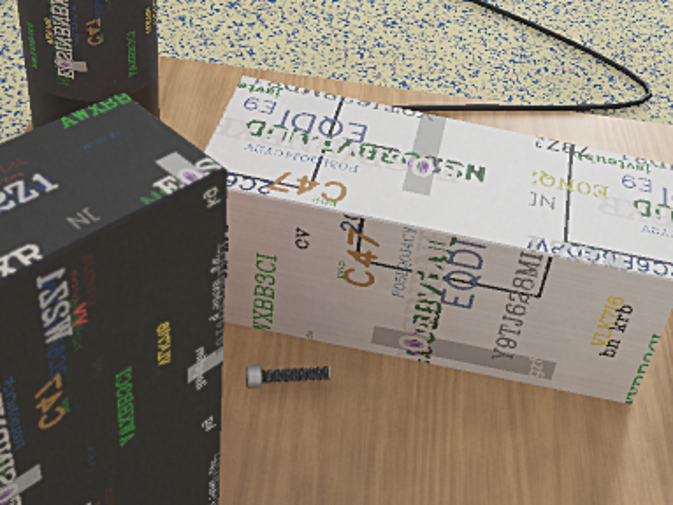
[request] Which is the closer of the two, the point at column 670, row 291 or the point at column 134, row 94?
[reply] The point at column 670, row 291.
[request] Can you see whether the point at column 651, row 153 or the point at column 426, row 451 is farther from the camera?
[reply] The point at column 651, row 153.
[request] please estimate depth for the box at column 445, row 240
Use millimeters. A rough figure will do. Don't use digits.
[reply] Four hundred five millimetres.
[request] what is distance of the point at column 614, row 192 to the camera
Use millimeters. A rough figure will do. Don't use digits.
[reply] Four hundred thirty millimetres.
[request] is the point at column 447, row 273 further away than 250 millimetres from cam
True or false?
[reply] True.
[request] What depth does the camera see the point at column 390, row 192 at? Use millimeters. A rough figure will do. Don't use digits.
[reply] Four hundred seventeen millimetres.
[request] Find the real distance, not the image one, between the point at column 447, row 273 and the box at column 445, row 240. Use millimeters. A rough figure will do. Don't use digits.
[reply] Seventeen millimetres.
